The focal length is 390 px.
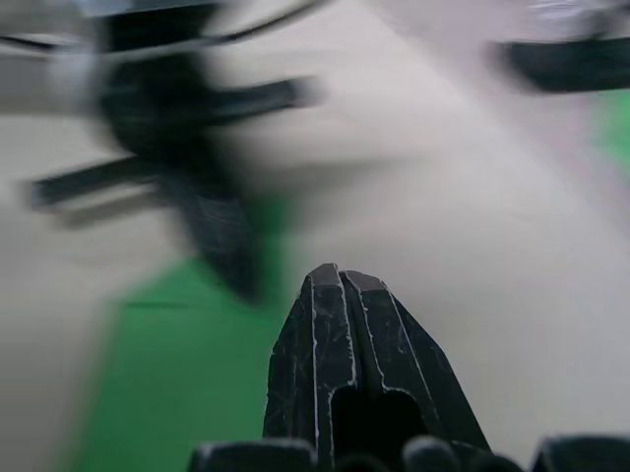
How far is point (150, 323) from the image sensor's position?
0.468 feet

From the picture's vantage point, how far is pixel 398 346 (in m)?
0.07

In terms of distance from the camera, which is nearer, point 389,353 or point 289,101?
point 389,353

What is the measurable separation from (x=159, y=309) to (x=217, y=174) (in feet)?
0.19

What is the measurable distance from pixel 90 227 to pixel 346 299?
0.14m

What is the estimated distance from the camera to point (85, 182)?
157mm

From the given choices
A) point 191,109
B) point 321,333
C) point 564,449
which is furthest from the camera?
point 191,109

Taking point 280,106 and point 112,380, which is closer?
point 112,380

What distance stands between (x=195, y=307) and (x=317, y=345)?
0.316 ft

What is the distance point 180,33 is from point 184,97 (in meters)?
0.02

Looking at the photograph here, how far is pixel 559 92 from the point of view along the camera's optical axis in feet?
1.00

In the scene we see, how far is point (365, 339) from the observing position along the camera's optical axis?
6.7cm

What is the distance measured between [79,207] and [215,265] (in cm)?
7.4

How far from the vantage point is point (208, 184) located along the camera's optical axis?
15.7 centimetres

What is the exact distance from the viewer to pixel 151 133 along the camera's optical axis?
0.487 ft

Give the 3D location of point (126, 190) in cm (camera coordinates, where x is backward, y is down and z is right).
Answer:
(-18.2, -2.0, -8.9)

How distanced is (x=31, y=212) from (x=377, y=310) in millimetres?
164

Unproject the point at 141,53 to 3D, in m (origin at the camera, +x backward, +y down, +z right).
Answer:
(-0.145, -0.069, -0.066)

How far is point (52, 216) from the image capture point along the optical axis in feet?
0.54

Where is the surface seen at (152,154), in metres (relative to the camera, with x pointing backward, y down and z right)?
(-0.155, -0.032, -0.066)

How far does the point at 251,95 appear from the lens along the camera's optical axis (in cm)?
15.8

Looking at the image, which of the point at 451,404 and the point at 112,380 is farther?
the point at 112,380

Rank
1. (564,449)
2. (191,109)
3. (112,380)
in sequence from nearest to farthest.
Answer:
(564,449), (112,380), (191,109)
